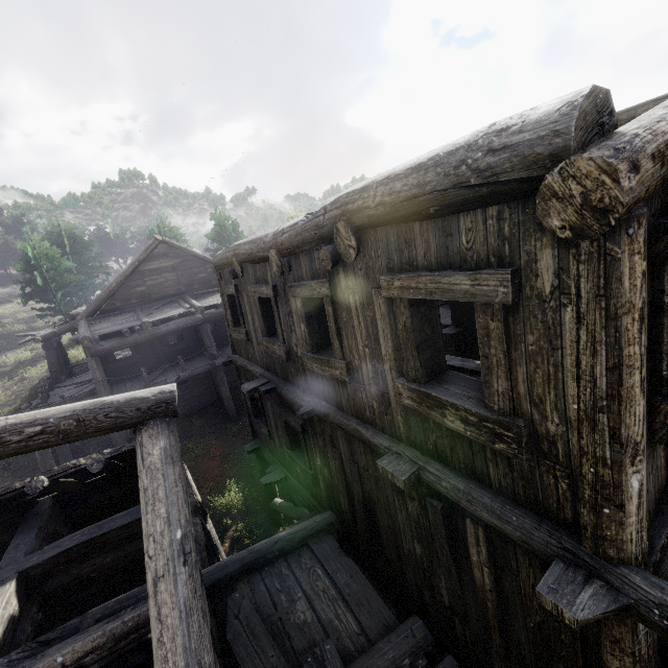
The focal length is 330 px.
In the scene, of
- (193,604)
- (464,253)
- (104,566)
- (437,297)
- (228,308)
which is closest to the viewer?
(464,253)

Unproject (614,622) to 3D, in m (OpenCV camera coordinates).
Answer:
(1.98, 2.04, 2.37)

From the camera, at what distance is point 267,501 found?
36.4 ft

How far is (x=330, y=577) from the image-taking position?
492 centimetres

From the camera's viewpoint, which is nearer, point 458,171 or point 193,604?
point 458,171

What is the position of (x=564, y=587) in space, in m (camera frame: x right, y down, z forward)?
(1.57, 1.73, 2.29)

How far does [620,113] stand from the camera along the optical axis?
10.4ft

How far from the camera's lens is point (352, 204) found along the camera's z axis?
341 cm

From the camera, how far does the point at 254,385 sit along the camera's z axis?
730 centimetres

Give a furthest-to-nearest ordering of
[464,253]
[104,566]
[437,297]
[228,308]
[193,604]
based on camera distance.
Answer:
[228,308], [104,566], [193,604], [437,297], [464,253]

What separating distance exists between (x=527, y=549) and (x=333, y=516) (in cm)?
382

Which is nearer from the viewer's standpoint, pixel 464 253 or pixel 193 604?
pixel 464 253

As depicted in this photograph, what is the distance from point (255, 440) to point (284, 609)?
6153 millimetres

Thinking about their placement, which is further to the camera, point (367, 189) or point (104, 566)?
point (104, 566)

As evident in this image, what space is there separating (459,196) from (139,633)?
248 inches

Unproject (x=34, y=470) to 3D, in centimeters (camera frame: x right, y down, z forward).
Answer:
(-1339, 610, 1495)

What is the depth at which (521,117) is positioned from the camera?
6.79 feet

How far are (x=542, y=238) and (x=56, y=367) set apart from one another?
23.2m

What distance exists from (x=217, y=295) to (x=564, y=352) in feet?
55.5

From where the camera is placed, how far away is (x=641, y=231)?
5.86 ft

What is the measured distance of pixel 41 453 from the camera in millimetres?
12609

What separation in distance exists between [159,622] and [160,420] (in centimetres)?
206

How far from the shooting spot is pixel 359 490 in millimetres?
5148
